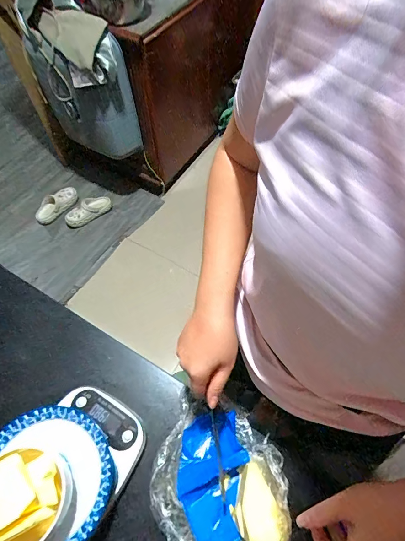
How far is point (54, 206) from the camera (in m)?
1.685
